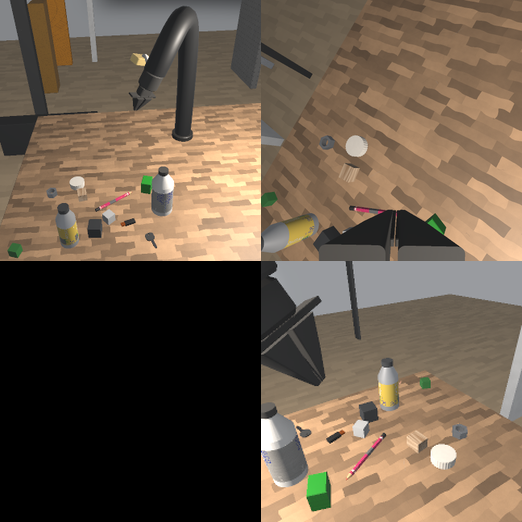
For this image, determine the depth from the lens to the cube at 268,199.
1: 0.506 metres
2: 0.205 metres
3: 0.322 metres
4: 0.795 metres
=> 1
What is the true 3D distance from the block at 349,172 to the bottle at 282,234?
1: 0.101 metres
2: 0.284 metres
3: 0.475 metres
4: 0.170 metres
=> 4
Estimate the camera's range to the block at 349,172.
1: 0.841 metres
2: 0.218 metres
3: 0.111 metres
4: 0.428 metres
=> 4
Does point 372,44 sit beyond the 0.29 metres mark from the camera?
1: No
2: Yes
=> 2
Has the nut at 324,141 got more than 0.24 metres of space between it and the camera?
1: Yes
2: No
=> 1
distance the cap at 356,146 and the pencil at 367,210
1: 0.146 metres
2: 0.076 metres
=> 1
